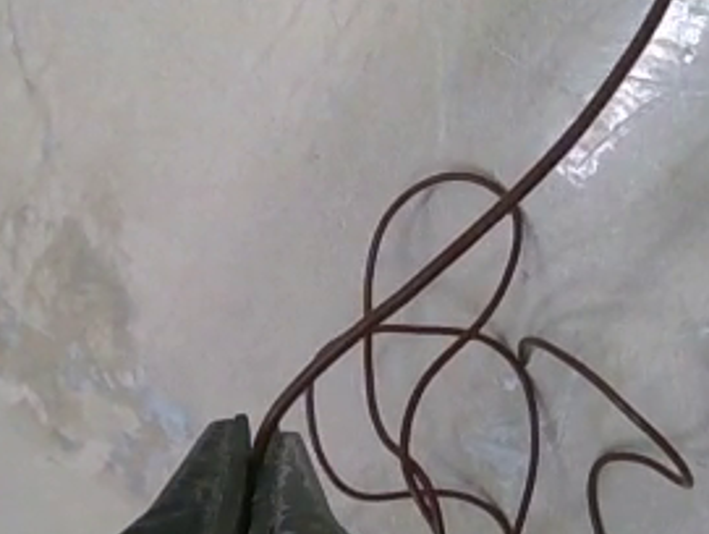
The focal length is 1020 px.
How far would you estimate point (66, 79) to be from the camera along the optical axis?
287 millimetres

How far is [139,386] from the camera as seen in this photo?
1.010ft

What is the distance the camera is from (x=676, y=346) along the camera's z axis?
21.6 centimetres

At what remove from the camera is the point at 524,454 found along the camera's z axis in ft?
0.798

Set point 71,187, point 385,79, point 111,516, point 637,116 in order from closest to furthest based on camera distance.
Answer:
1. point 637,116
2. point 385,79
3. point 71,187
4. point 111,516

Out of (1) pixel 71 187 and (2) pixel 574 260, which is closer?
(2) pixel 574 260

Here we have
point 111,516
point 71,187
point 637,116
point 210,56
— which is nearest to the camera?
point 637,116

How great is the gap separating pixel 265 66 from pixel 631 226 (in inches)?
3.79

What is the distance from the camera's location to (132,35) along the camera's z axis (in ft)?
0.886

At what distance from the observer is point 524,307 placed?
232 millimetres

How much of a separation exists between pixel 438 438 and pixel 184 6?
0.414 feet

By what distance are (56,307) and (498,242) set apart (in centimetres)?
15.5

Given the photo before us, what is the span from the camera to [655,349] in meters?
0.218

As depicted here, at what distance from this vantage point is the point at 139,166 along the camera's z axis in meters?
0.282

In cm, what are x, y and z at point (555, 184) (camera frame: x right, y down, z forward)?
(4.3, -1.8, 22.0)

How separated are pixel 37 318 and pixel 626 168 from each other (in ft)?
0.650

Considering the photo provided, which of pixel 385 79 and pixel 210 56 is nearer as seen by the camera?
pixel 385 79

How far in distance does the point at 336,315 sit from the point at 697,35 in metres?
0.111

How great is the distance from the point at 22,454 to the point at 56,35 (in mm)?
150

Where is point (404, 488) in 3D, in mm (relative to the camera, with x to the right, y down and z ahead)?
(13, 57, 265)

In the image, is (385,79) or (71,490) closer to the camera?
(385,79)

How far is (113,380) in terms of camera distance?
12.35 inches

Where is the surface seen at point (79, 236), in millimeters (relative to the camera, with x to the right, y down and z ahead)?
(-83, -9, 303)
